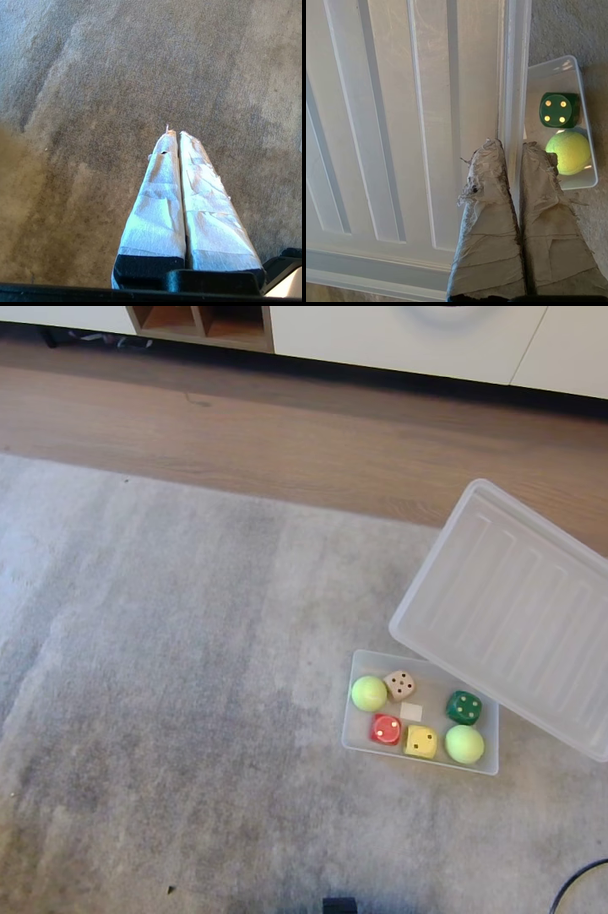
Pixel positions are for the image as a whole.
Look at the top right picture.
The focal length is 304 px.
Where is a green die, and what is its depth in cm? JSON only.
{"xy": [559, 109], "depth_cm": 43.8}
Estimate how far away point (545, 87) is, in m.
0.49
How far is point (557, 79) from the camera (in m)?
0.48
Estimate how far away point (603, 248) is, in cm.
50.0
